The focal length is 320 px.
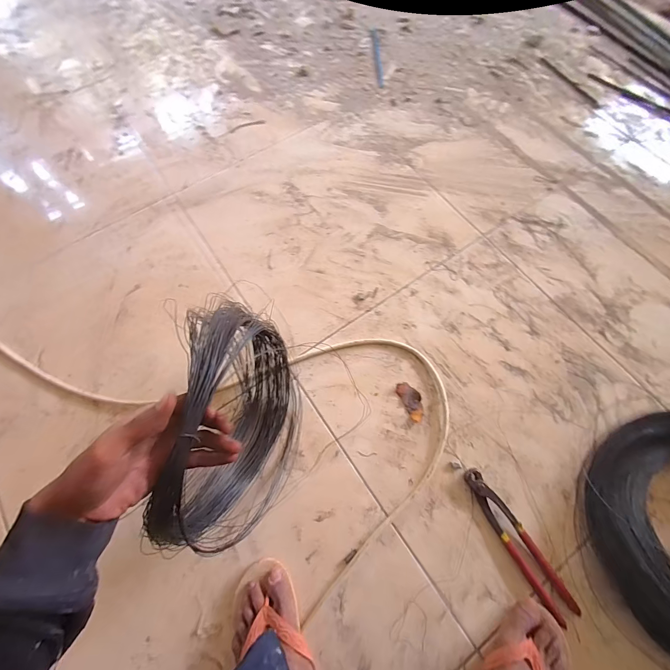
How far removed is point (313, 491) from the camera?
51.6 centimetres

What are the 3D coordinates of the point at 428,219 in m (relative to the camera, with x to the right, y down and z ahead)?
(0.202, -0.247, 0.690)

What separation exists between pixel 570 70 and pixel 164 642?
1409 mm

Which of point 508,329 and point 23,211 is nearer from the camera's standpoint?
point 508,329

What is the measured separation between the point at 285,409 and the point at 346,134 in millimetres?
656

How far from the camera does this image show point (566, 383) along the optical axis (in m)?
0.57

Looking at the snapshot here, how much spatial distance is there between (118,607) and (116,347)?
409 mm

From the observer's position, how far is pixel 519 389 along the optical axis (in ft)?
1.86

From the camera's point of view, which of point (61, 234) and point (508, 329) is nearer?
point (508, 329)

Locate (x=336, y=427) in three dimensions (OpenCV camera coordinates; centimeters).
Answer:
(0.3, 15.8, 55.0)

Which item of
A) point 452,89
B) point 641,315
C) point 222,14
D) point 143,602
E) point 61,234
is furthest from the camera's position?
point 222,14

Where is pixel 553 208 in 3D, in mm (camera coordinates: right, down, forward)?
(467, -271, 685)

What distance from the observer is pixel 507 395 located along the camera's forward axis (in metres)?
0.56

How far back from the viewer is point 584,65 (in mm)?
802

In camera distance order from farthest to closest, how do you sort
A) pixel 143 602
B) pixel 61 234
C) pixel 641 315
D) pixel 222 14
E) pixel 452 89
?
pixel 222 14 → pixel 452 89 → pixel 61 234 → pixel 641 315 → pixel 143 602

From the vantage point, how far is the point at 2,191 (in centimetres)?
73.5

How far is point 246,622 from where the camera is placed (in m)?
0.43

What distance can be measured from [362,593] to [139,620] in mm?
317

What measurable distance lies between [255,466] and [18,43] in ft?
4.48

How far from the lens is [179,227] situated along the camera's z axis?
0.70 metres

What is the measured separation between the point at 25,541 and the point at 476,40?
1261 millimetres

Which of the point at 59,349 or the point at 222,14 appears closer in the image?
the point at 59,349

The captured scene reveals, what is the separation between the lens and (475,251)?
26.07 inches
